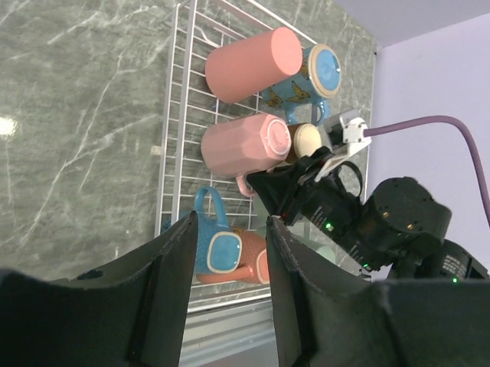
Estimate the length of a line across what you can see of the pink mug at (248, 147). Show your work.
Physical span ≈ 9.3 cm
Endpoints: (222, 123), (271, 168)
Apparent span = √((271 - 222)² + (168 - 123)²) = 67 px
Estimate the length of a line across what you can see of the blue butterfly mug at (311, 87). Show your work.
Physical span ≈ 12.1 cm
Endpoints: (286, 113), (338, 61)
Apparent span = √((338 - 286)² + (113 - 61)²) = 74 px
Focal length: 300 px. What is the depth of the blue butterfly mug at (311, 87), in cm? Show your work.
Depth = focal length × physical span / apparent span = 300 × 12.1 / 74 = 49.1 cm
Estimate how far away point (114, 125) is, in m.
0.416
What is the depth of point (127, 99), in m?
0.426
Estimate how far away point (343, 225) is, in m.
0.340
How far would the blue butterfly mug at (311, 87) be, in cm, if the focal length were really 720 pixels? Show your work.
Depth = focal length × physical span / apparent span = 720 × 12.1 / 74 = 117.7 cm
